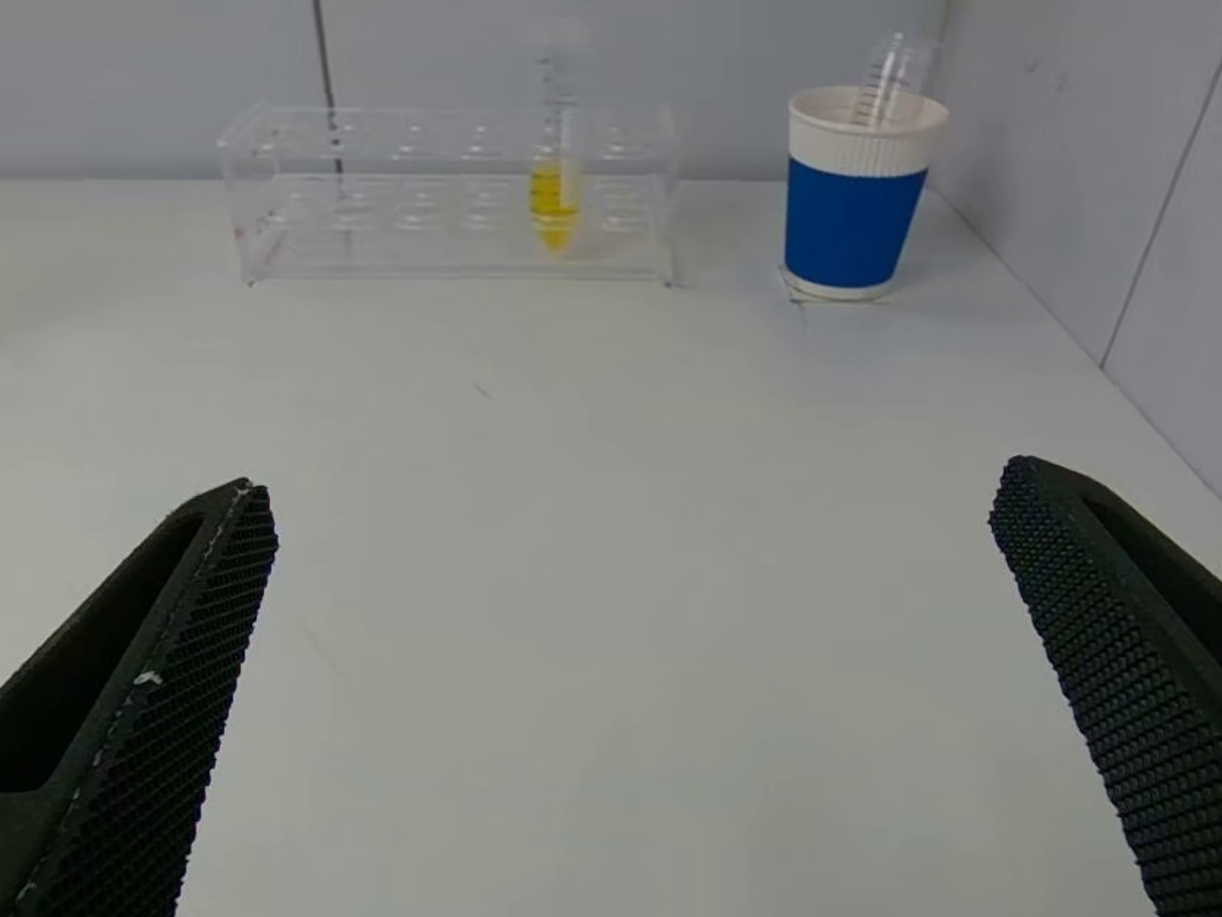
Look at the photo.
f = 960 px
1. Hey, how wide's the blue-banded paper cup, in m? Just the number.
0.063
